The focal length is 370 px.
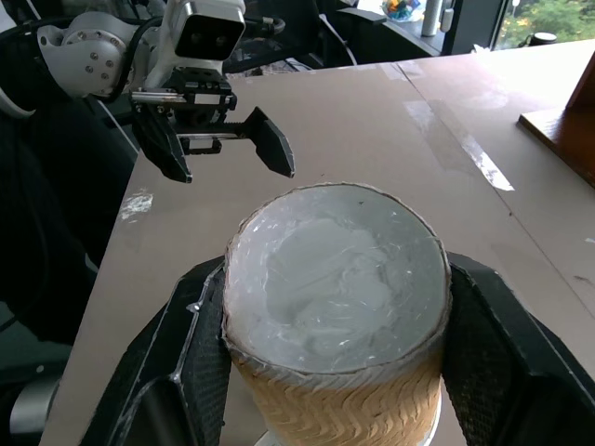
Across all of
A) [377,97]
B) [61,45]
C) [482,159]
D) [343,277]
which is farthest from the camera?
[377,97]

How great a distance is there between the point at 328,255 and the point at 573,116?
0.496 m

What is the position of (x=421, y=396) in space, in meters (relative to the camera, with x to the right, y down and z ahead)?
(0.028, 0.038, 0.079)

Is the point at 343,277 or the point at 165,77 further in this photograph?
the point at 165,77

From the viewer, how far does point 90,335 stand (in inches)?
11.15

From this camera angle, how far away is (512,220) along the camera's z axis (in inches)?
13.36

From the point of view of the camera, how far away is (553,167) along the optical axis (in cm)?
38.6

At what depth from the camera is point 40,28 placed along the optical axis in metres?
0.288

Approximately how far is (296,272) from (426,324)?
0.102 ft

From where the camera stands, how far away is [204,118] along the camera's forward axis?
0.896 feet

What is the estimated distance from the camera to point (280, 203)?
10.0cm

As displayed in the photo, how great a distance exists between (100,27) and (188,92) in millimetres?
111

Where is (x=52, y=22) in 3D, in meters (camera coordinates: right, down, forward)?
(-0.196, -0.165, 0.296)

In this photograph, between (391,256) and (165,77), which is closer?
(391,256)

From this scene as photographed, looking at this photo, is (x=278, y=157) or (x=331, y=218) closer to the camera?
(x=331, y=218)

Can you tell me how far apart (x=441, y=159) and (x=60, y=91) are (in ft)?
1.257

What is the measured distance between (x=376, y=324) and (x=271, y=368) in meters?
0.023

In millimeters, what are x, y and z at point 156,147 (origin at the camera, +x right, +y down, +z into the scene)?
(-84, -48, 227)

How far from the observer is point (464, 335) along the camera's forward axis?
0.075 metres

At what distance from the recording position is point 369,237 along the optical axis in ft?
0.300

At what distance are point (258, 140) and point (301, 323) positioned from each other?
0.220 meters

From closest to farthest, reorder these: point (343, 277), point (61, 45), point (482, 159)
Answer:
point (343, 277) < point (61, 45) < point (482, 159)

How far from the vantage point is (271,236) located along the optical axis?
95 mm
